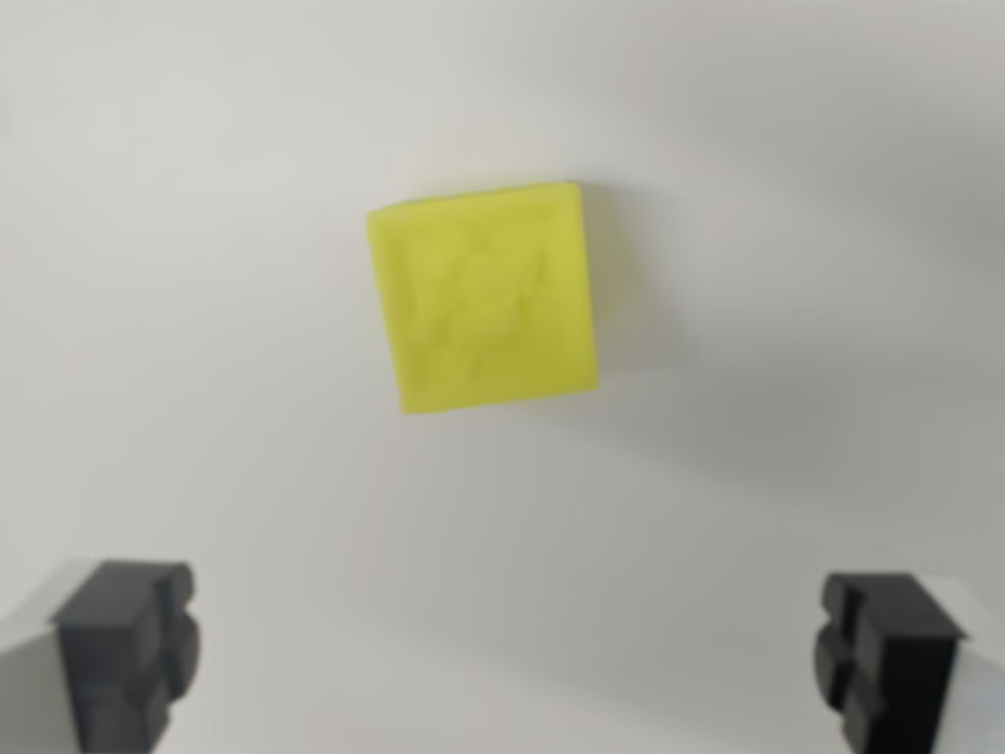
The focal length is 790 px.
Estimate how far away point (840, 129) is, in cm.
24.4
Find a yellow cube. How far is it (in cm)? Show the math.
Position in the image: (482, 278)
Edges: (472, 195), (500, 401)
Apparent span = √((500 − 472)² + (401 − 195)²) = 208 px
Physical span ≈ 5.4 cm
Distance = focal length × physical span / apparent span = 790 × 5.4 / 208 = 20.5 cm
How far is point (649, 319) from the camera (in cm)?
26.0
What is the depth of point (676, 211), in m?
0.252
